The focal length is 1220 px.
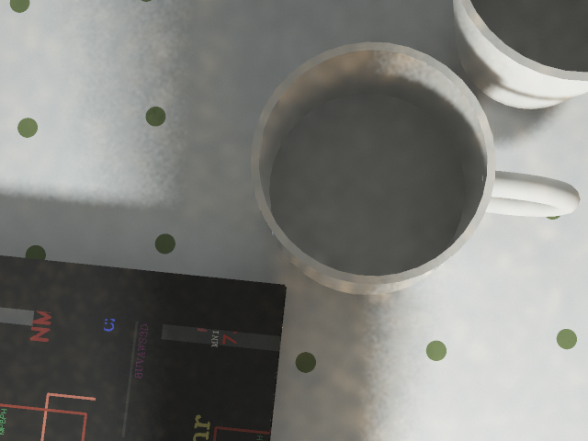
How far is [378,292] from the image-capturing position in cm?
49.1

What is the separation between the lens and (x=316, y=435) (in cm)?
50.1

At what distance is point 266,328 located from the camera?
0.491m

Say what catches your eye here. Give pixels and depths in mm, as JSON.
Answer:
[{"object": "mug", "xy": [382, 168], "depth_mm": 508}]

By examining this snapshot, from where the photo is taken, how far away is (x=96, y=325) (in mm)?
494

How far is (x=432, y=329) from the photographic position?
19.86 inches

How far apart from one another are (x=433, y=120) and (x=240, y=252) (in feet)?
0.320

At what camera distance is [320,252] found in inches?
19.90

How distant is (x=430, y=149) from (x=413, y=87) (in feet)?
0.119

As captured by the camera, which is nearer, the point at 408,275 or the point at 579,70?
the point at 408,275

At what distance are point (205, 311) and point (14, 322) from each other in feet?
0.252

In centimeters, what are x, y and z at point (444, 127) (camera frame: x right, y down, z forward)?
(6.2, -3.9, 50.4)

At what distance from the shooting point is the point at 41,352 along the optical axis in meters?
0.493

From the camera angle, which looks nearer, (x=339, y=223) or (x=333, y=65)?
(x=333, y=65)

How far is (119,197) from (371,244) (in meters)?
0.107

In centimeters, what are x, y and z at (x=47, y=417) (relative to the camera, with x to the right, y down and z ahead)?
(-9.8, 7.9, 49.0)

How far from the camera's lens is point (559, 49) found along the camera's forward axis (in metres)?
0.512
